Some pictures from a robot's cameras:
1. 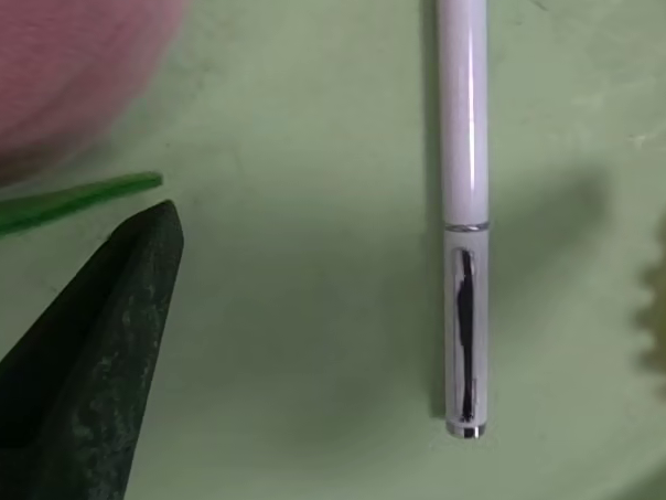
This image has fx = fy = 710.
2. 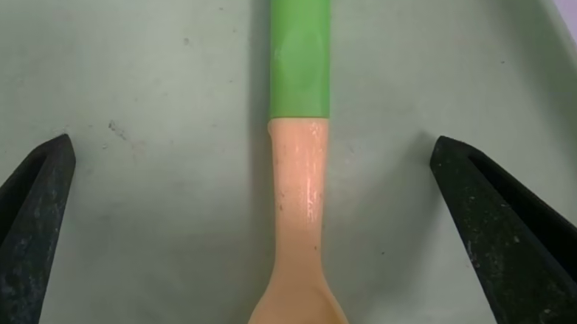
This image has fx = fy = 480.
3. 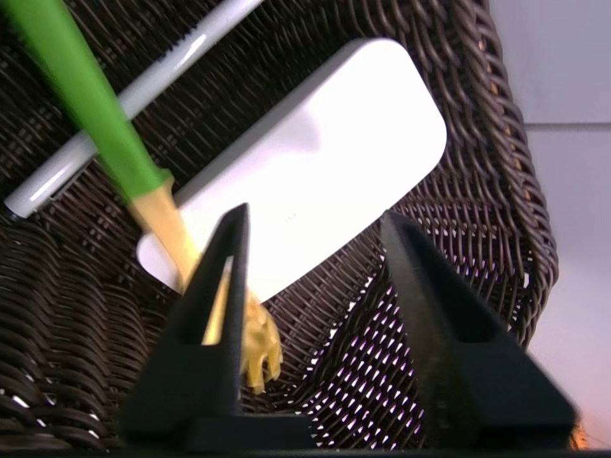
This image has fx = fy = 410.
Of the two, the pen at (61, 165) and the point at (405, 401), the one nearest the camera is the pen at (61, 165).
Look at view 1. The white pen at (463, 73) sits 0.134 meters from the camera.
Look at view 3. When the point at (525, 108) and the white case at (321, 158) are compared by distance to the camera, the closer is the white case at (321, 158).
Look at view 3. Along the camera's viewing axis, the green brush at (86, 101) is 0.134 meters out.
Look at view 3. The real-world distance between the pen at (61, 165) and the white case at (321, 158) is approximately 0.097 meters.
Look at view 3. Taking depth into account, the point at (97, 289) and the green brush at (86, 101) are 0.075 meters apart.
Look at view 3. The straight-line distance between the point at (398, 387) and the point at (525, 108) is 0.163 meters.
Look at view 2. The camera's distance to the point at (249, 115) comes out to 0.126 meters.
